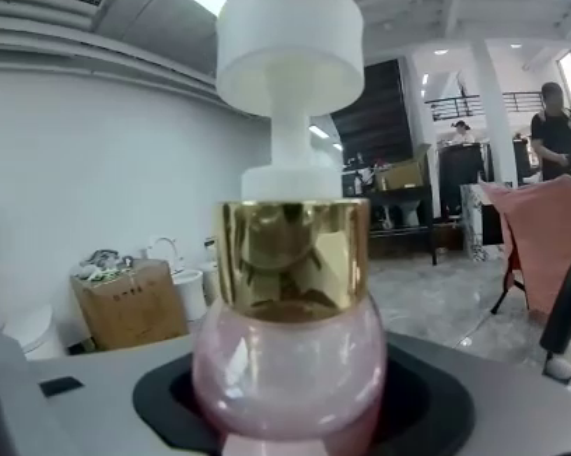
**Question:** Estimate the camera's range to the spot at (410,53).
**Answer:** 2.1 meters

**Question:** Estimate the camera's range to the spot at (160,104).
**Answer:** 2.2 meters

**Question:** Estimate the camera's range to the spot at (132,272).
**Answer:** 1.2 meters

